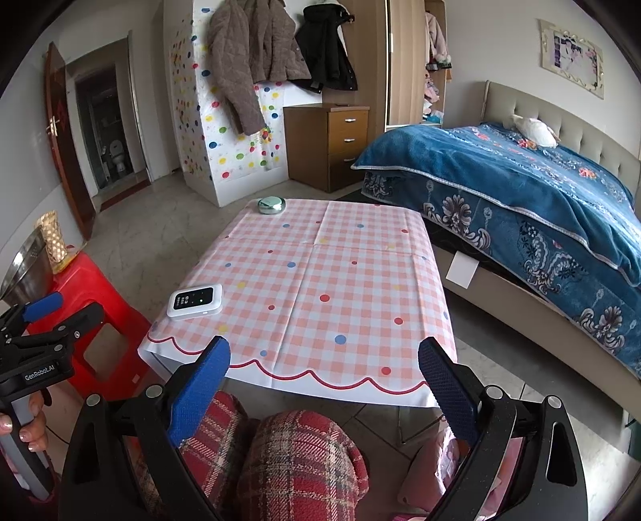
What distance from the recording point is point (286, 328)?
33.3 cm

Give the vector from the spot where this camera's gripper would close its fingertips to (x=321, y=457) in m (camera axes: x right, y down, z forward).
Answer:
(-0.004, 0.149, 0.068)

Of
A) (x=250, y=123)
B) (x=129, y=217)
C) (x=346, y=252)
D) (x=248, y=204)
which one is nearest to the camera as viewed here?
(x=346, y=252)

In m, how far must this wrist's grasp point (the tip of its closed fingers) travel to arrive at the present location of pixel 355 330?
0.208

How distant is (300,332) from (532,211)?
1.910 ft

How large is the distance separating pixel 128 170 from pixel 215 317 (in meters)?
4.717

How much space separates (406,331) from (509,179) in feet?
1.569

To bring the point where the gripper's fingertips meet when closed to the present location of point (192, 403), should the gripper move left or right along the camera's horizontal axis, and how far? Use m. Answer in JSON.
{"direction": "left", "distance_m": 0.048}

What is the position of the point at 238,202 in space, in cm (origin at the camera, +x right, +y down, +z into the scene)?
(-58.9, -48.8, 159.8)

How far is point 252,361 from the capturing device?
0.293 metres

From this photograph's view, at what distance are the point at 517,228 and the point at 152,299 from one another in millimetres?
1387

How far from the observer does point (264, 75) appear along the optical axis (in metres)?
1.114

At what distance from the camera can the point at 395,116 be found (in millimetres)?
1464

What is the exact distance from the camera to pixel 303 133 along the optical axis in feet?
4.896

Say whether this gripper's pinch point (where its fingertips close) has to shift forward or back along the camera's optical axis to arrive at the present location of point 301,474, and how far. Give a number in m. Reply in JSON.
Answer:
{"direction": "forward", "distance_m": 0.048}

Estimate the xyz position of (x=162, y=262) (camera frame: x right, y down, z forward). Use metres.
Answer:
(-0.886, -0.056, 1.146)

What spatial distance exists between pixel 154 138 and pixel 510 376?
3609 mm

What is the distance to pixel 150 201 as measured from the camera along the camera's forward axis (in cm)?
183.3

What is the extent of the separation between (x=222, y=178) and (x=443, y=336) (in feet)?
5.203

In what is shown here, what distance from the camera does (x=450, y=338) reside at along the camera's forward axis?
0.330 metres

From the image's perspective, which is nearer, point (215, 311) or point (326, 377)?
point (326, 377)

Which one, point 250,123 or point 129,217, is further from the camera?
point 129,217

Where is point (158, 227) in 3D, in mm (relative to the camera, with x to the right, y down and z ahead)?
(-1169, -324, 1444)

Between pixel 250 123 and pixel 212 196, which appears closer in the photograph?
pixel 250 123

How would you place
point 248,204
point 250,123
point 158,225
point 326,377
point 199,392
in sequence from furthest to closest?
point 158,225 → point 250,123 → point 248,204 → point 326,377 → point 199,392

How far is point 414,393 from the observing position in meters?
0.258

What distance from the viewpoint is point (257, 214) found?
1.910 ft
